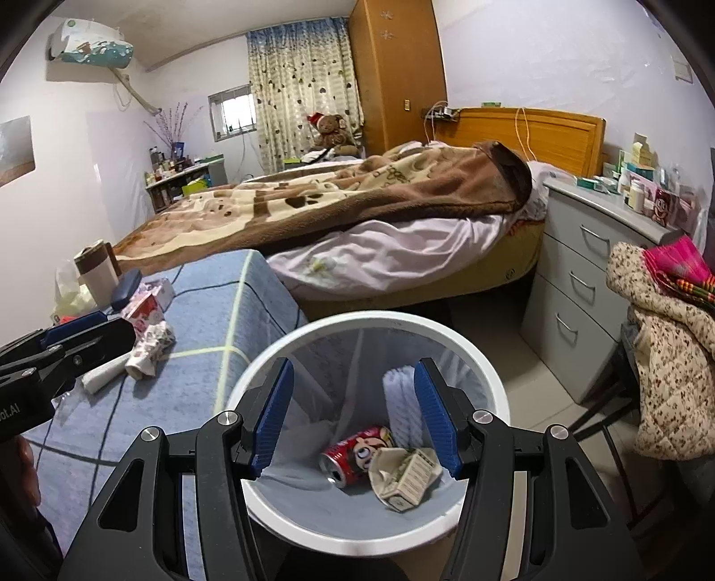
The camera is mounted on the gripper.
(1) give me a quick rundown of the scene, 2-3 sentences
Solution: It's a bedroom with a bed under a brown patterned blanket, a grey drawer unit on the right and a table with a blue cloth on the left. A round bin with a white rim sits in front of the gripper with a few bits of rubbish inside. There's a tall wooden wardrobe and a patterned curtain at the back.
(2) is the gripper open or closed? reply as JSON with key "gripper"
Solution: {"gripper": "open"}
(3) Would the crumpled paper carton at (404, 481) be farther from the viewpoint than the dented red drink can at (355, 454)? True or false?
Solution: false
